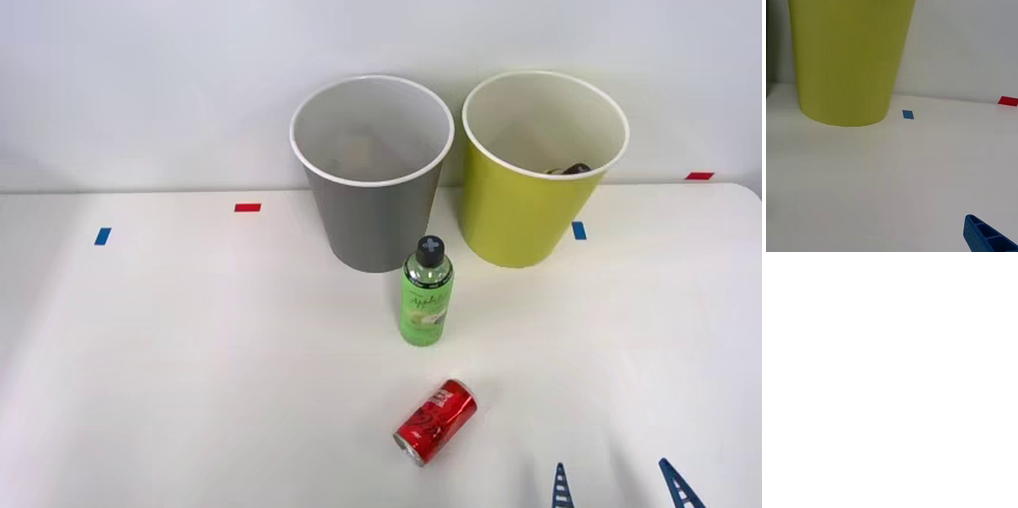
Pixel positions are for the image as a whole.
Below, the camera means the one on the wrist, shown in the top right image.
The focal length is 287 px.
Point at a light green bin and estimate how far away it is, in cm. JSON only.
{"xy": [851, 37], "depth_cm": 37.5}
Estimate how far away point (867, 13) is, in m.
0.360
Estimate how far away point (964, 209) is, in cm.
30.9
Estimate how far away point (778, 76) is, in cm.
57.7
